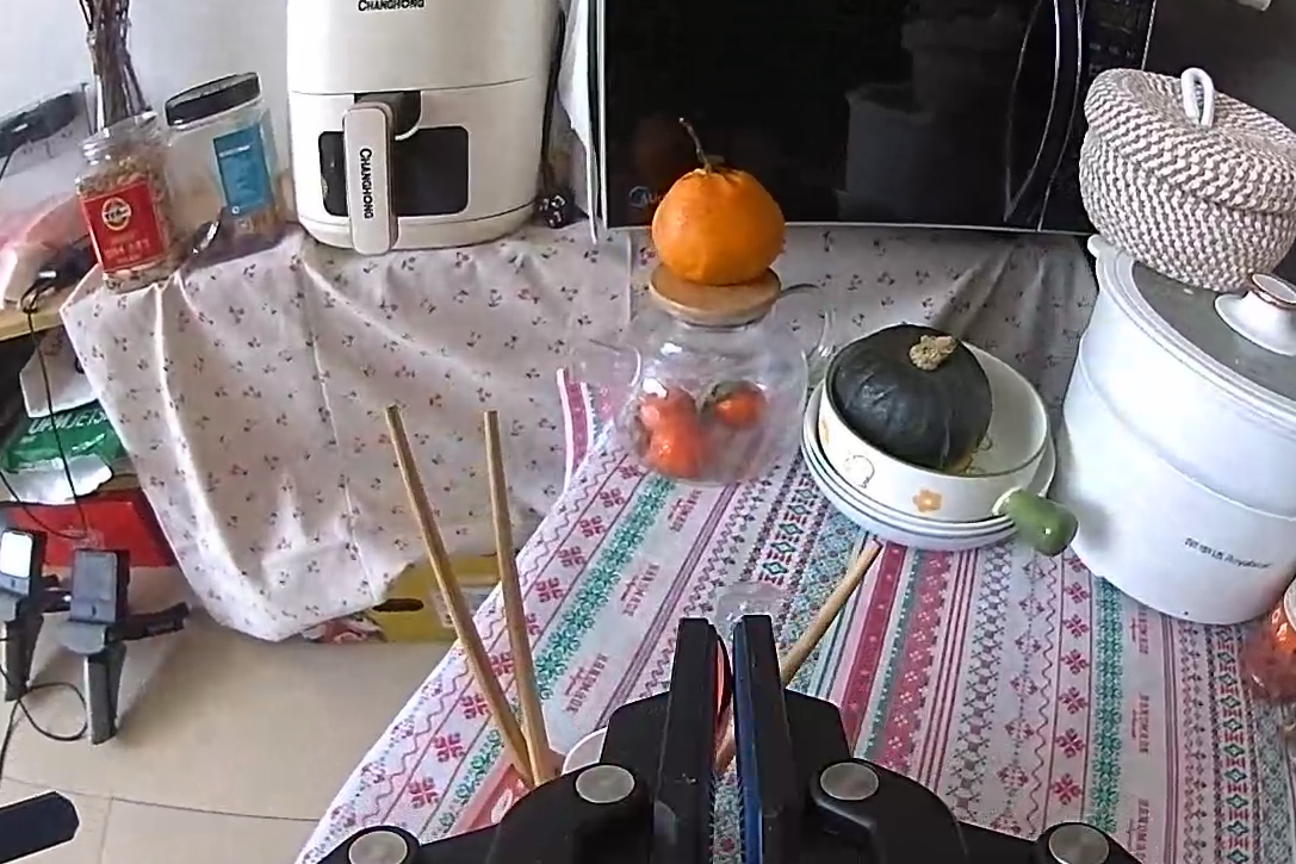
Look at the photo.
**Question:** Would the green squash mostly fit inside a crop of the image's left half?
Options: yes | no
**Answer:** no

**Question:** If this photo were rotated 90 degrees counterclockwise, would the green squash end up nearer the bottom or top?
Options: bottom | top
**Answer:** top

